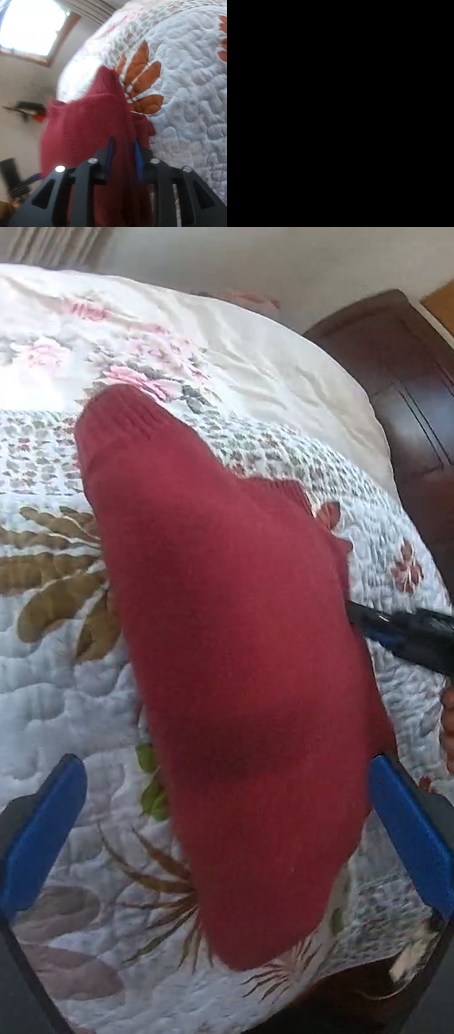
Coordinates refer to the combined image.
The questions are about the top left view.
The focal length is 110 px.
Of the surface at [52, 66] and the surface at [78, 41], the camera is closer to the surface at [78, 41].
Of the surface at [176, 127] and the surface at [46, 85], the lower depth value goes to the surface at [176, 127].
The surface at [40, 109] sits 7 feet from the camera.
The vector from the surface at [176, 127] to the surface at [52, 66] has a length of 8 feet.
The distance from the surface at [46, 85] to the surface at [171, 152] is 10 feet.
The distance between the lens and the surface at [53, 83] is 7 feet.
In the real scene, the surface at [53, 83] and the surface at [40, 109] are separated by 2 feet, point to point.
